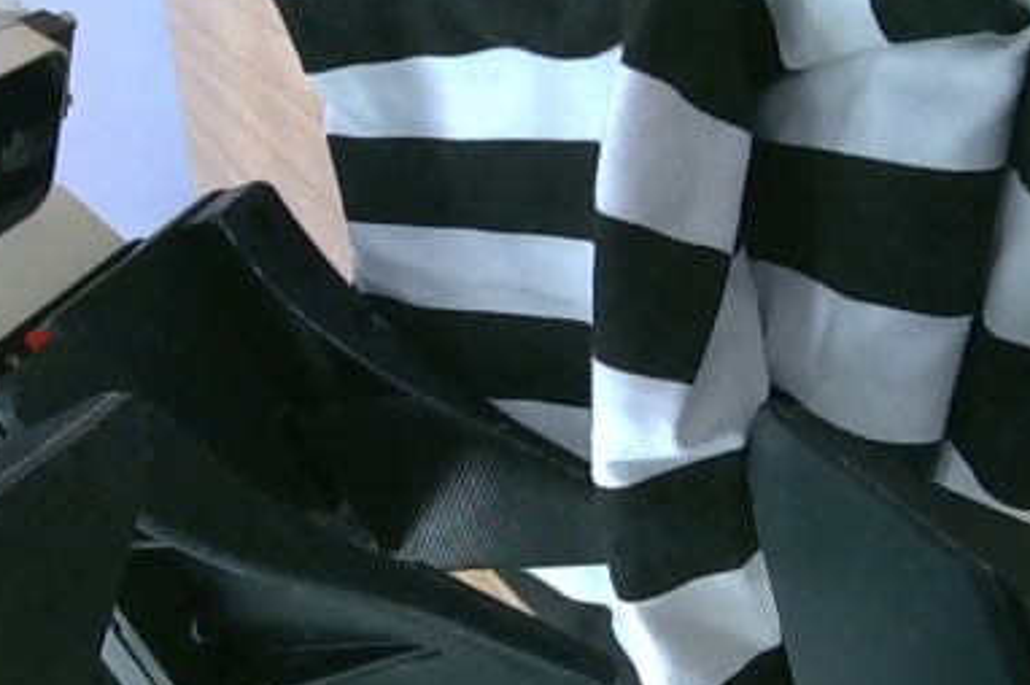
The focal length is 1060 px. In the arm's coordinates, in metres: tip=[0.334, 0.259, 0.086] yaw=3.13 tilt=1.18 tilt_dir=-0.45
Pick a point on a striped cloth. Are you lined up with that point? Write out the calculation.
Striped cloth: pixel (699, 133)
Going straight down, the gripper lands at: (835, 317)
Gap right in the picture ≈ 0.010 m (measured in the arm's xy plane; from this camera angle, the point appears left of the landing spot)
Gap up in the picture ≈ 0.041 m
Picture right, in the arm's axes = (cos(yaw), sin(yaw)) = (cos(3.13), sin(3.13)) = (-1.000, 0.012)
Picture up, in the arm's axes = (-sin(yaw), cos(yaw)) = (-0.012, -1.000)
Move = gap right × picture right + gap up × picture up = 0.010 × (-1.000, 0.012) + 0.041 × (-0.012, -1.000) = (-0.010, -0.041) m
Target = tip + move = (0.334, 0.259) + (-0.010, -0.041) = (0.324, 0.218) m
Length of the move = √((-0.010)² + (-0.041)²) = 0.042 m
Lined up (within 0.02 m)? 0.042 ≥ 0.02, so no
